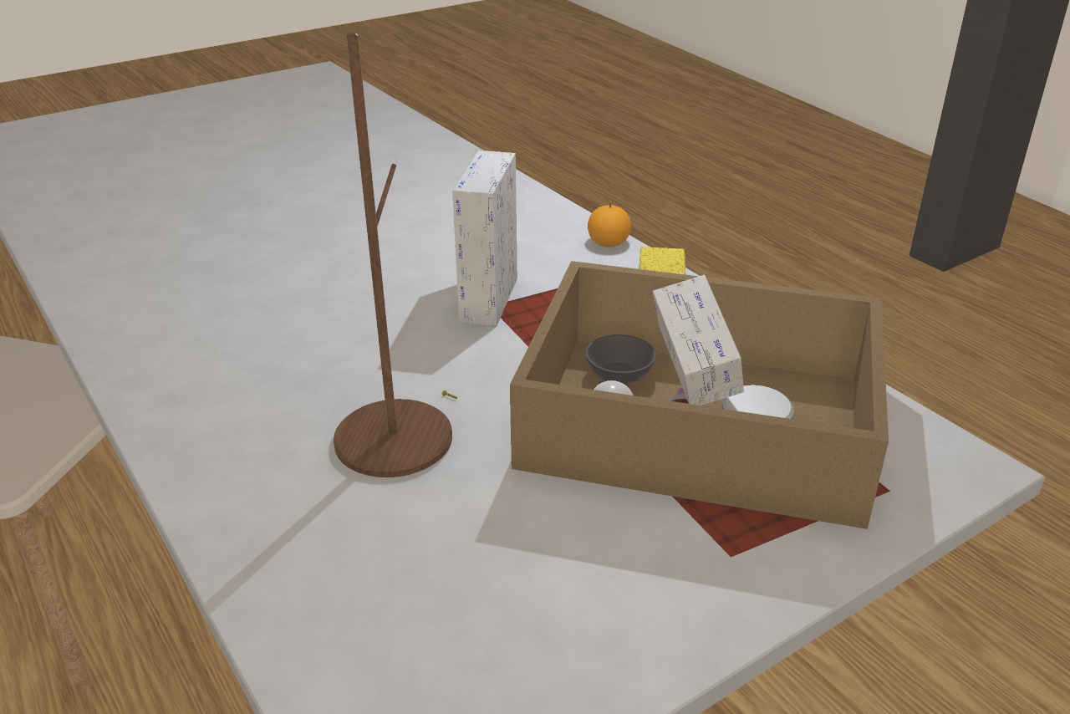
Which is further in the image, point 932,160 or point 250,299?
point 932,160

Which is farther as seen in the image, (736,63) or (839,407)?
(736,63)

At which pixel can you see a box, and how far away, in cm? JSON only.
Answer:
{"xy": [699, 341], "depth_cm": 114.0}

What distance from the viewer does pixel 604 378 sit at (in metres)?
1.284

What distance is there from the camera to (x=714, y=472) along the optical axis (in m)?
1.091

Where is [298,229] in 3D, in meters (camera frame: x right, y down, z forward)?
(-0.403, -0.217, 1.695)

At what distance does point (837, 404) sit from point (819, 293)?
143 millimetres

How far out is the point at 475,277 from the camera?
4.562 feet

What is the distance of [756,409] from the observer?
119.2cm

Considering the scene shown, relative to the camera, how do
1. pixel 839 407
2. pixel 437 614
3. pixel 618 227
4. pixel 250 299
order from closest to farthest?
pixel 437 614
pixel 839 407
pixel 250 299
pixel 618 227

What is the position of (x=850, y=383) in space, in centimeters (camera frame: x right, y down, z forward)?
(41.2, 3.4, 130.3)

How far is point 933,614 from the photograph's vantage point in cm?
198.7

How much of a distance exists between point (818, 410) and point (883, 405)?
192 millimetres

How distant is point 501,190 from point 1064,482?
167.7cm

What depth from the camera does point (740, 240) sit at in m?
3.364

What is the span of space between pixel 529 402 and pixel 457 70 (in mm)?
4101

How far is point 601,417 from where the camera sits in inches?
42.91

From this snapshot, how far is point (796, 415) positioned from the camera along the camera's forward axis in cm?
124.4
